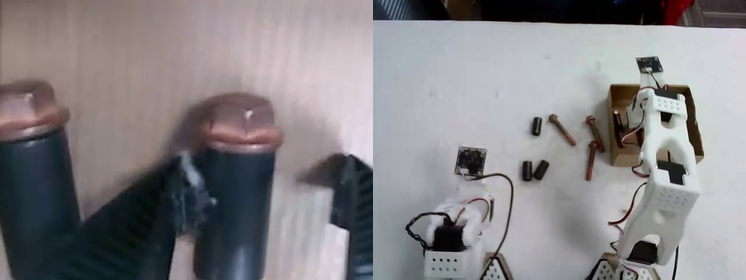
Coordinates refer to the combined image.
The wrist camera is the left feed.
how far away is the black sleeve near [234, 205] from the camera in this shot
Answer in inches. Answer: 4.5 in
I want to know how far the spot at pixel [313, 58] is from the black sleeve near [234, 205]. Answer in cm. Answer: 4.3 cm
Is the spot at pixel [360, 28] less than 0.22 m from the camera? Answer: Yes
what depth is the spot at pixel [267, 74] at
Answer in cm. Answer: 12.4 cm
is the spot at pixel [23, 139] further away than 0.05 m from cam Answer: Yes
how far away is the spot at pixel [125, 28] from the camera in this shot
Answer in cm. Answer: 12.4 cm
